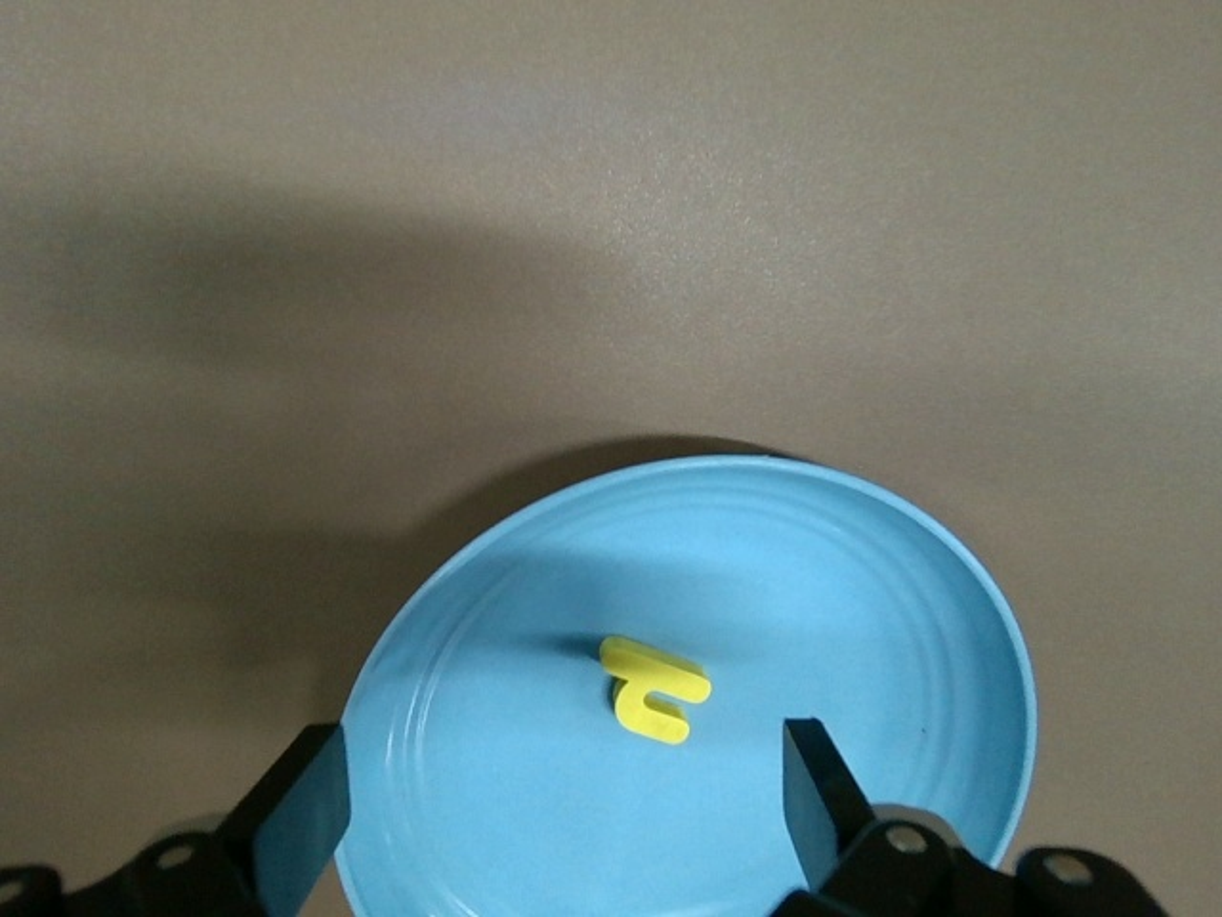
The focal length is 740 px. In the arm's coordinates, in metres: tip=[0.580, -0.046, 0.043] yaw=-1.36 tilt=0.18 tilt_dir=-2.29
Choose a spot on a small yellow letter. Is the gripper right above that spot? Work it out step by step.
Small yellow letter: pixel (642, 669)
Where the gripper would land: (557, 638)
Error right in the image ≈ 0.023 m
Error up in the image ≈ -0.007 m
Image right, in the arm's axes = (cos(yaw), sin(yaw)) = (cos(-1.36), sin(-1.36)) = (0.209, -0.978)
Image up, in the arm's axes = (-sin(yaw), cos(yaw)) = (0.978, 0.209)
Move = error right * image right + error up * image up = 0.023 * (0.209, -0.978) + (-0.007) * (0.978, 0.209) = (-0.002, -0.024) m
Target = tip + move = (0.580, -0.046) + (-0.002, -0.024) = (0.578, -0.070) m
Length of the move = sqrt((-0.002)^2 + (-0.024)^2) = 0.024 m
Lined up (within 0.02 m)? 0.024 >= 0.02, so no
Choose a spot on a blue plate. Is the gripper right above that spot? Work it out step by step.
Blue plate: pixel (825, 602)
Where the gripper would land: (557, 638)
Error right in the image ≈ 0.078 m
Error up in the image ≈ 0.006 m
Image right, in the arm's axes = (cos(yaw), sin(yaw)) = (cos(-1.36), sin(-1.36)) = (0.209, -0.978)
Image up, in the arm's axes = (-sin(yaw), cos(yaw)) = (0.978, 0.209)
Move = error right * image right + error up * image up = 0.078 * (0.209, -0.978) + 0.006 * (0.978, 0.209) = (0.022, -0.075) m
Target = tip + move = (0.580, -0.046) + (0.022, -0.075) = (0.602, -0.121) m
Length of the move = sqrt(0.022^2 + (-0.075)^2) = 0.078 m
Lined up (within 0.02 m)? 0.078 >= 0.02, so no
